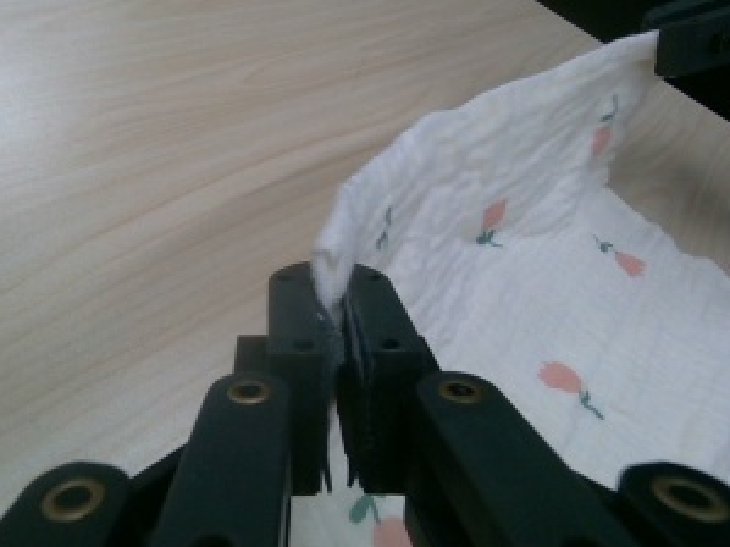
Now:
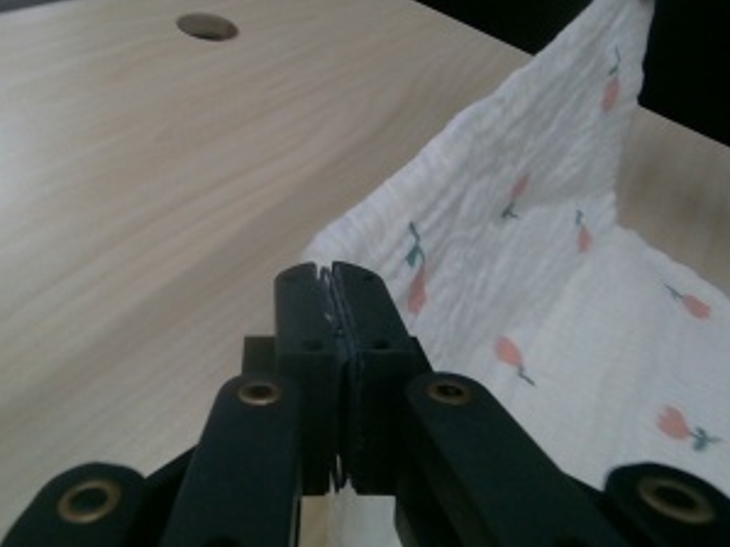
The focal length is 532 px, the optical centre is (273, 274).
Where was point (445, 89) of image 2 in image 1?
hidden
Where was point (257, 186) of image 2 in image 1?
[354, 151]
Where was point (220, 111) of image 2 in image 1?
[314, 62]
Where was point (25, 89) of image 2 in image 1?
[101, 0]
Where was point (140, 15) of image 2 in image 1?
out of view
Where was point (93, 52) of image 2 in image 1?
out of view
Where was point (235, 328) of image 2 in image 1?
hidden
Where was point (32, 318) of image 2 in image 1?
[95, 258]
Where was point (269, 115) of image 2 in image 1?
[366, 77]
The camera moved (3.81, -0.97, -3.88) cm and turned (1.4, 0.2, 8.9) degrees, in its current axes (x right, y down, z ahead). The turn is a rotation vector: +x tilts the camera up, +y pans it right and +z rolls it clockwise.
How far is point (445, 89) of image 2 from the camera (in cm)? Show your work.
Match in image 1: hidden, so can't triangulate
Depth by eye ≈ 42.1 cm
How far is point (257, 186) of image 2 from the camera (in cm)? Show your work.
Match in image 1: (354, 151)
Lens distortion: small
Corrected for the turn = (354, 151) rotated by (-1.4, -0.2, -8.9) degrees = (333, 154)
Parallax in x = 333 - 257 = 76 px
Pixels from centre = 333 - 273 = 60 px
Depth = (focal length × move right - pixels from centre × move ahead) / parallax = (532 × 3.81 - 60 × (-3.88)) / 76 = (2026.92 - (-232.8)) / 76 = 2259.72 / 76 = 29.7 cm
